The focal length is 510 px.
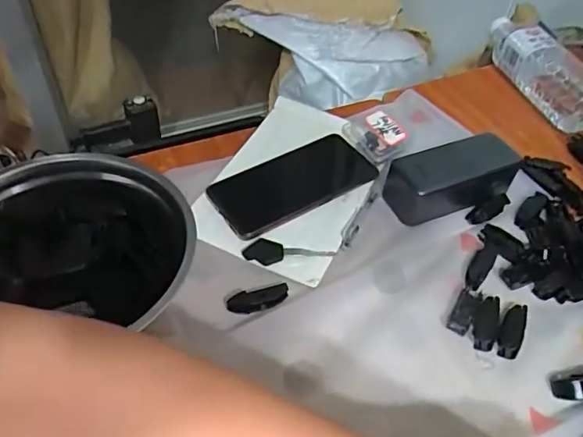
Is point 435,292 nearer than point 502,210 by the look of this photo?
Yes

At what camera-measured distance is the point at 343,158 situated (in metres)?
0.53

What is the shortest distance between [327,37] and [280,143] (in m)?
0.65

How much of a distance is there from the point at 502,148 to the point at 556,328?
0.589 ft

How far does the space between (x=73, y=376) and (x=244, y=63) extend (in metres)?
1.37

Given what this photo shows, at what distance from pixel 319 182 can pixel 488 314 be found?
0.652 feet

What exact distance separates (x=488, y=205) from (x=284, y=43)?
0.77m

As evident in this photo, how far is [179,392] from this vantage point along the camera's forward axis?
9.22 inches

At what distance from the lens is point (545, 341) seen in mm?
422

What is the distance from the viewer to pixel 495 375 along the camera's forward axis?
0.40 metres

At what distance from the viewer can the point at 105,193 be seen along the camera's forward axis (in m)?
0.46

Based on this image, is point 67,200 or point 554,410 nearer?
point 554,410

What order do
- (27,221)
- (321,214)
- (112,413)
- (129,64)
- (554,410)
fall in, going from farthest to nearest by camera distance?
(129,64) > (321,214) > (27,221) > (554,410) > (112,413)

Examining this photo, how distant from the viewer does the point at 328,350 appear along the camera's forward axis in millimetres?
399

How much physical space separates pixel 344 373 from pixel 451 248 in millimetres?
169

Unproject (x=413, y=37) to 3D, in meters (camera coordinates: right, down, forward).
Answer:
(0.262, -0.390, 1.095)

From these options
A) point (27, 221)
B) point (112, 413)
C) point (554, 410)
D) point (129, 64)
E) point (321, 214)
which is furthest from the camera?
point (129, 64)

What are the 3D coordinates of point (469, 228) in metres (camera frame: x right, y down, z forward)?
(0.175, 0.010, 0.499)

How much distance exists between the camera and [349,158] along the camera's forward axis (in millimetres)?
529

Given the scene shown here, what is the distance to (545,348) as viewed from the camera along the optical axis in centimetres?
41.8

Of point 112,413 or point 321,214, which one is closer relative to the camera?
point 112,413

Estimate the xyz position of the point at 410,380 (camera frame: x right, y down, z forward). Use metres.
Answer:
(0.092, 0.125, 0.392)

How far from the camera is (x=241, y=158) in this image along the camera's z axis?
0.53 m
